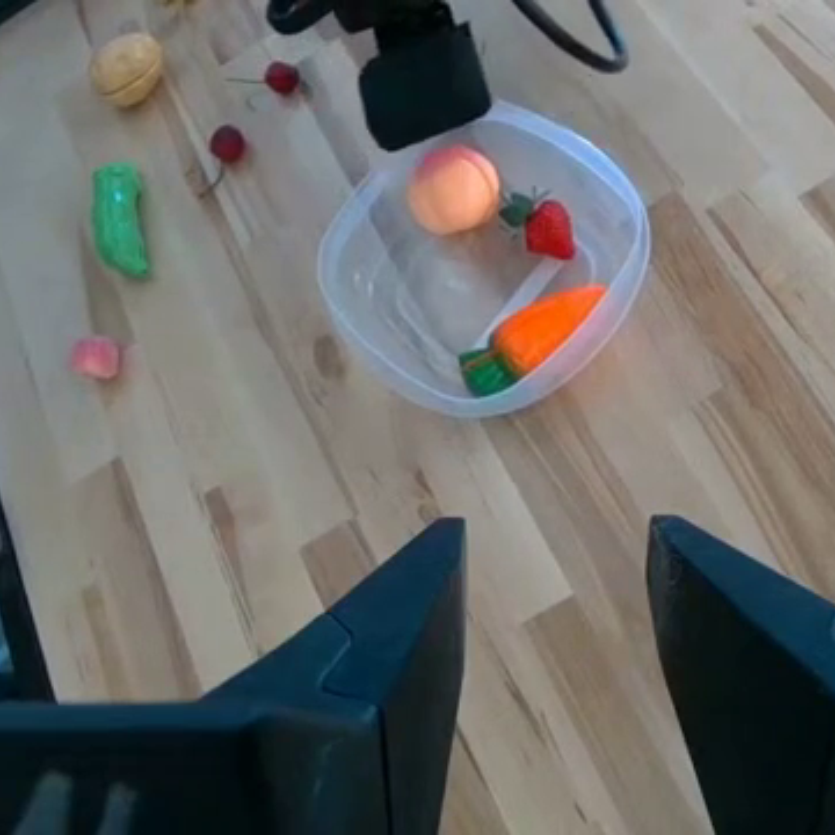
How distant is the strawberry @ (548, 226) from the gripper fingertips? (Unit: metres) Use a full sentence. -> The gap from the gripper tips to the strawberry @ (548, 226) is around 0.358 metres.
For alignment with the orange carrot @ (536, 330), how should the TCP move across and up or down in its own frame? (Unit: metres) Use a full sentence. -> To center the orange carrot @ (536, 330) on the tool axis, the gripper moves 0.013 metres right and 0.042 metres down.
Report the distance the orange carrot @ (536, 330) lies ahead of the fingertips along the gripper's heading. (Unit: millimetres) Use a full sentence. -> Moving straight along its axis, the tool tip reaches the level of the orange carrot @ (536, 330) after 307 millimetres.
